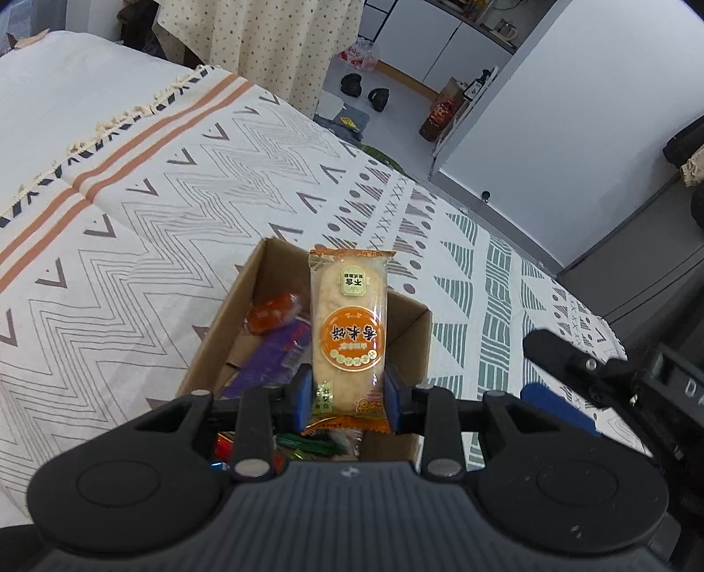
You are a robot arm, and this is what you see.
Question: Could you estimate the x, y, z coordinates of the red-orange plastic snack packet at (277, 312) relative to the camera? I'd like them in centimeters, and the axes are x right, y down, z forward.
Answer: (-5.9, 1.6, 27.0)

